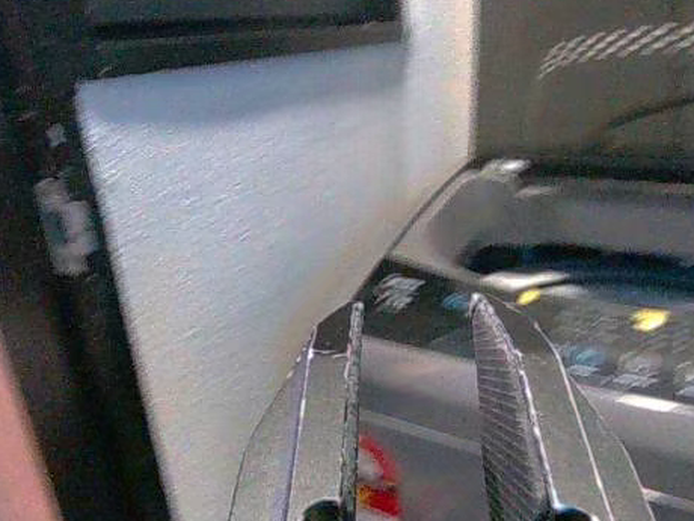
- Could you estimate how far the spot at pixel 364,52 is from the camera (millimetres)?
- 785 mm
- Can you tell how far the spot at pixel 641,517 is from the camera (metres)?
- 0.066 m
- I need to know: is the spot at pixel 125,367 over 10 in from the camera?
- Yes
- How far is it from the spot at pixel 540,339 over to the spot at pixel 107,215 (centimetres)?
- 43.0 cm
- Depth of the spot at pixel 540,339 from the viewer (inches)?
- 3.6 in
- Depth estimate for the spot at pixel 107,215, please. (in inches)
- 18.3 in
